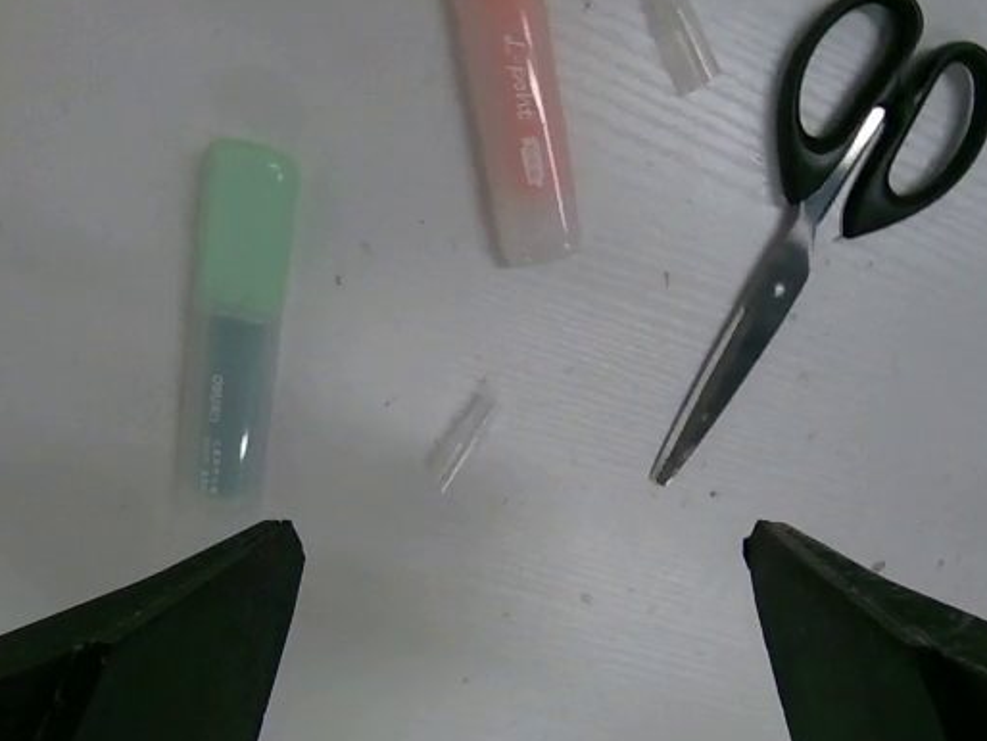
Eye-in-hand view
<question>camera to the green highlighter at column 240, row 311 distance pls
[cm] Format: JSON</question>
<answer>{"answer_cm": 20.4}</answer>
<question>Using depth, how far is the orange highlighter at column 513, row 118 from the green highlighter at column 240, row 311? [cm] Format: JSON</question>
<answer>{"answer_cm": 9.1}</answer>
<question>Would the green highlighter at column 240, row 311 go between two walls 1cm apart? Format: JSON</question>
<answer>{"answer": false}</answer>
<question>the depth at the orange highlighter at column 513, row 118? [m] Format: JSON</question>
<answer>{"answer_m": 0.202}</answer>
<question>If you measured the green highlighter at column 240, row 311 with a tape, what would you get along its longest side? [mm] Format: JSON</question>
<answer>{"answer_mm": 99}</answer>
